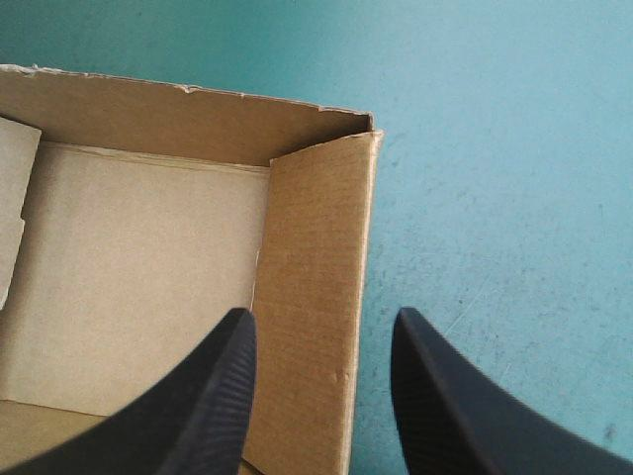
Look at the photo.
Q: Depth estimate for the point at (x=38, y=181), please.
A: 304 millimeters.
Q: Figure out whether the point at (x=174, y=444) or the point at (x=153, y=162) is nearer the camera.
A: The point at (x=174, y=444).
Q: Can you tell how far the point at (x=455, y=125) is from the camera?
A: 349 millimeters.
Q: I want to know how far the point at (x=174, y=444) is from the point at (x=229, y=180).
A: 248 millimeters.
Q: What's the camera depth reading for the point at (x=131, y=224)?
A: 301 millimeters.
